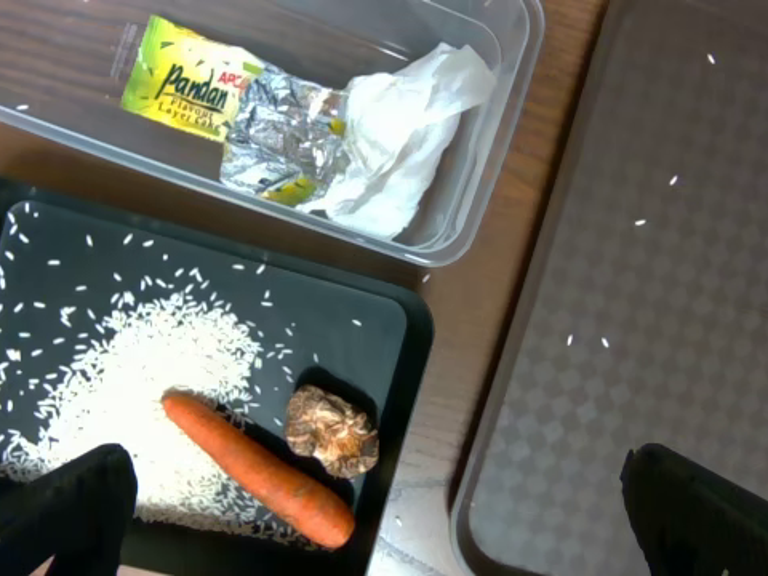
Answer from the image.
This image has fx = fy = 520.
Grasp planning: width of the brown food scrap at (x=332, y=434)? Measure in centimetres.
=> Probably around 3.6 centimetres.
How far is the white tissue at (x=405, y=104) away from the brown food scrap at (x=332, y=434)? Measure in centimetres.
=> Roughly 19.1 centimetres.
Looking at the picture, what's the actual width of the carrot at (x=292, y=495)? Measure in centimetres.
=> About 2.3 centimetres, judging by the image.
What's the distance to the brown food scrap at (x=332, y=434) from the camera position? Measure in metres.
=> Around 0.305 metres.
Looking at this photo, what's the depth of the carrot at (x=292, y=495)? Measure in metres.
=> I'd say 0.301 metres.
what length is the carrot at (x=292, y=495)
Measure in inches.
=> Roughly 5.4 inches at its longest.
